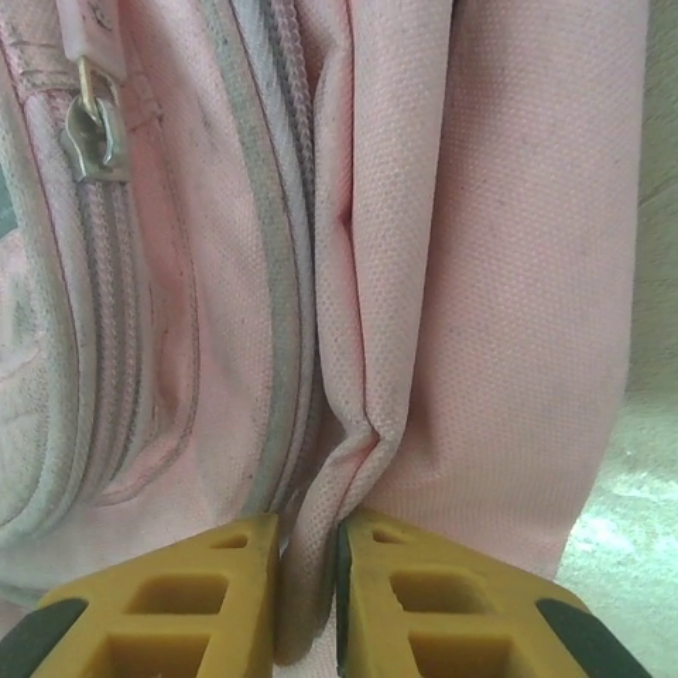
Would the part of the bag near column 212, row 262 survive a crop that discards the right half of the image?
=> yes
If one arm comes in from the left edge of the photo and another from the right, which arm is farther from the bag near column 212, row 262, right or left?
=> right
